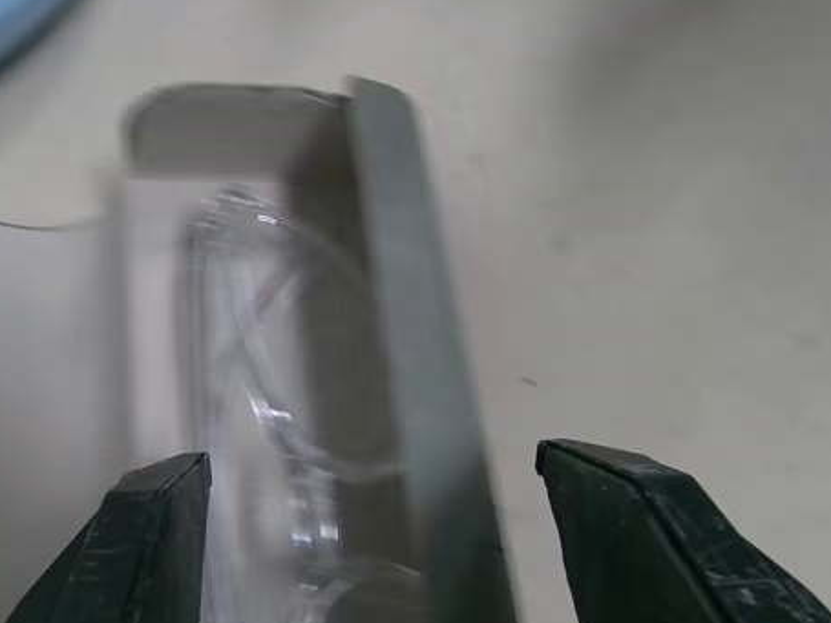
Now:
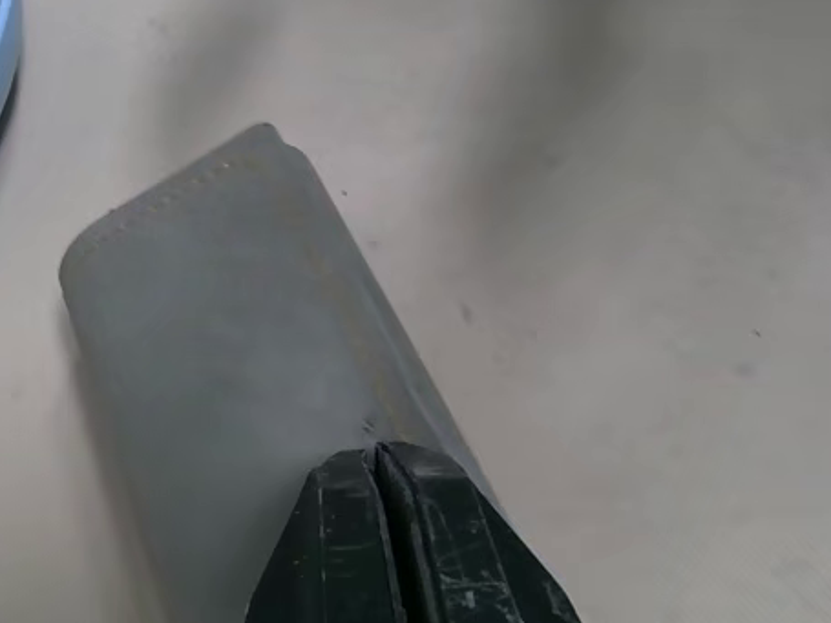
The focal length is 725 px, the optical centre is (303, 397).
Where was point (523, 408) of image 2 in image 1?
[645, 328]
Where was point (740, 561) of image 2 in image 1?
[824, 497]
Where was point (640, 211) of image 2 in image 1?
[777, 170]
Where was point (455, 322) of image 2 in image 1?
[591, 237]
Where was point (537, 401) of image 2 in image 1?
[660, 324]
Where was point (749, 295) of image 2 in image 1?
out of view
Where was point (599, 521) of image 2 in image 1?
[703, 441]
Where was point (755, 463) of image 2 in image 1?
out of view
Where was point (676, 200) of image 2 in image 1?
[813, 167]
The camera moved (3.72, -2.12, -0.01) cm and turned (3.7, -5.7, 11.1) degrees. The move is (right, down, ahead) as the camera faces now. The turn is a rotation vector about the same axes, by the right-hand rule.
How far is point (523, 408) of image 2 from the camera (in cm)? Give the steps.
In image 1: (645, 328)
Lens distortion: small
Without the rotation = (645, 328) rotated by (-3.7, 5.7, -11.1) degrees = (718, 298)
Disparity in x = 718 - 523 = 195 px
Pixels from centre = 718 - 303 = 415 px
Depth = (focal length * move right - pixels from centre * move ahead) / disparity = (725 * 3.72 - 415 * (-0.01)) / 195 = (2697 - (-4.15)) / 195 = 2701.15 / 195 = 13.9 cm
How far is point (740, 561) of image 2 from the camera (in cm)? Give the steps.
In image 1: (824, 497)
Lens distortion: small
Without the rotation = (824, 497) rotated by (-3.7, 5.7, -11.1) degrees = (962, 436)
Disparity in x = 962 - 740 = 222 px
Pixels from centre = 962 - 303 = 659 px
Depth = (focal length * move right - pixels from centre * move ahead) / disparity = (725 * 3.72 - 659 * (-0.01)) / 222 = (2697 - (-6.59)) / 222 = 2703.59 / 222 = 12.2 cm
